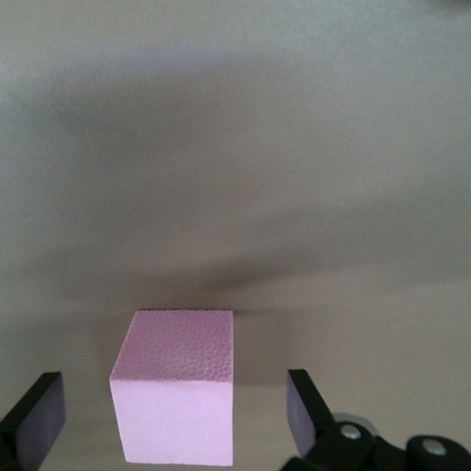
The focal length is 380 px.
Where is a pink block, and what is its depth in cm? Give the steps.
Position in the image: (172, 378)
Edge pixels: (111, 388), (232, 388)
Apparent size = 232 − 111 = 121 px
Real size ≈ 5.8 cm
Distance from the camera = focal length × real size / apparent size = 380 × 5.8 / 121 = 18.2 cm
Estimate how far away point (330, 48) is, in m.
0.165
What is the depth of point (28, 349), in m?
0.258
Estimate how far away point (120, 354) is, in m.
0.199
